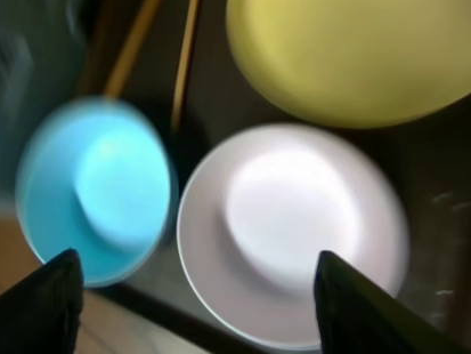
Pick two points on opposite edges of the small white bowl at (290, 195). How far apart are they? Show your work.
Physical size: about 13.0 cm
Edge pixels: (197, 295), (378, 171)
Size in the image = sqrt((378 - 197)^2 + (295 - 171)^2) = 219 px
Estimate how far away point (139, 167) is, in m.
0.29
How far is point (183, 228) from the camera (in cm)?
23.8
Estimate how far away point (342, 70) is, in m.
0.26
